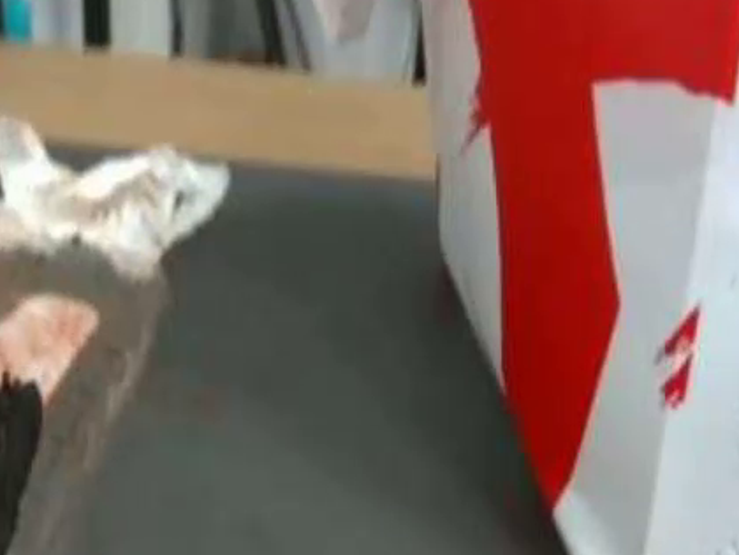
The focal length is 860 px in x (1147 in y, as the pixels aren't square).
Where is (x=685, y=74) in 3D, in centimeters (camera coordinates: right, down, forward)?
(8.2, -3.9, 23.2)

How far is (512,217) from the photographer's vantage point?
292 mm

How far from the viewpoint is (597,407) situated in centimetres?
26.5

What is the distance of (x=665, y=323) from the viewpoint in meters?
0.245

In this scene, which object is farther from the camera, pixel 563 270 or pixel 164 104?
pixel 164 104

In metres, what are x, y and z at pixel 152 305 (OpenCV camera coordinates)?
(-0.108, 0.010, 0.420)

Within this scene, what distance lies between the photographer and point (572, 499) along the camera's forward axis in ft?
0.921

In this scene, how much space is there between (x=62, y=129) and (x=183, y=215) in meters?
0.199

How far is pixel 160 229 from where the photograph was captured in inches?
19.35

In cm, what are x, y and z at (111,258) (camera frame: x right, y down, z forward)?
(-13.9, -0.8, 45.8)

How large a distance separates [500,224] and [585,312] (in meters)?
0.047

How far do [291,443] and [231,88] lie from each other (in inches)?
19.18

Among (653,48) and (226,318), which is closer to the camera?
(653,48)

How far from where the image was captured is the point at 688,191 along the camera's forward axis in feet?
0.776

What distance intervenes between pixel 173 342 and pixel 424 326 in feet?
0.414

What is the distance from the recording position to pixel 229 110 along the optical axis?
729 millimetres

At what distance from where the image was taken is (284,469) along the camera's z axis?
32.8 centimetres

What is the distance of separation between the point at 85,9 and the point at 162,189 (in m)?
1.206

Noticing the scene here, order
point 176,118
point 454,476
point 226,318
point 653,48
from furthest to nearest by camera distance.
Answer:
point 176,118 → point 226,318 → point 454,476 → point 653,48

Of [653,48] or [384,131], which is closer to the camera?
[653,48]

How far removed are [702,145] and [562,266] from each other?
53 millimetres

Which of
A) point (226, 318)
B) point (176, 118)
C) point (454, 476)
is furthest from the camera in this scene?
point (176, 118)

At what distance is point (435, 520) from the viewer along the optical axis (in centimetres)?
31.3
